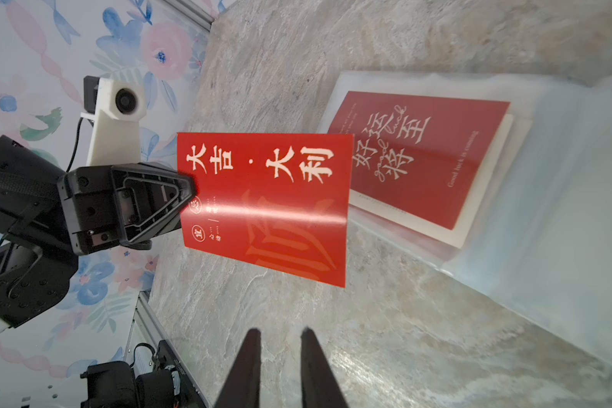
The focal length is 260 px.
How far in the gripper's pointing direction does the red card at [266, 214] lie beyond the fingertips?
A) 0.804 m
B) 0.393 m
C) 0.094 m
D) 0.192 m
C
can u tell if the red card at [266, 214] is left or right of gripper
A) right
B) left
B
